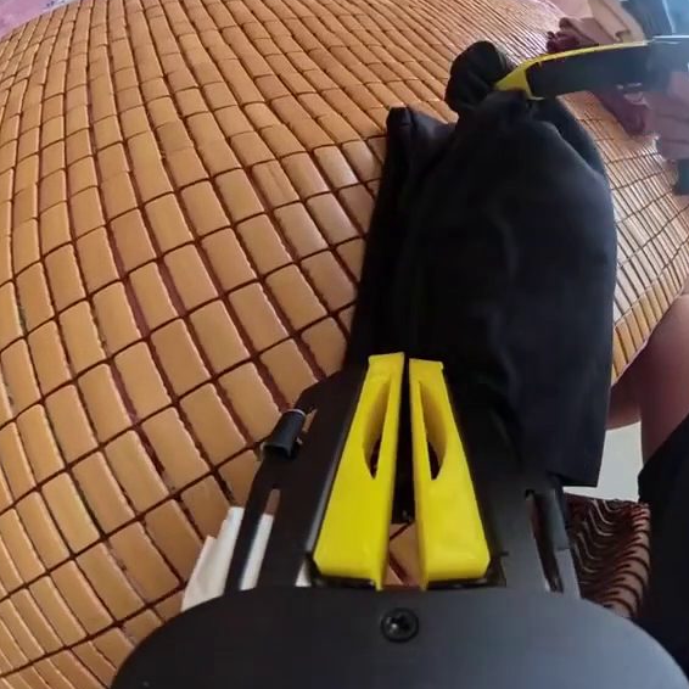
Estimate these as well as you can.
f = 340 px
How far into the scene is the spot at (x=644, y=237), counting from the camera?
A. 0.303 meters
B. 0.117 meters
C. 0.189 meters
A

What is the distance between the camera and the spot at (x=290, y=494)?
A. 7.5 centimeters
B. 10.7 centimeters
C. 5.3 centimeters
A

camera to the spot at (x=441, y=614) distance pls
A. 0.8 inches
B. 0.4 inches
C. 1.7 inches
C

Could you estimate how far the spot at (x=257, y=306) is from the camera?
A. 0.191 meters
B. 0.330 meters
A

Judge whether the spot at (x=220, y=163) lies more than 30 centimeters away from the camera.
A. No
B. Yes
A

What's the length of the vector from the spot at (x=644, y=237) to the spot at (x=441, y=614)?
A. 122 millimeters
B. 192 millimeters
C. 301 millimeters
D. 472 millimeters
D

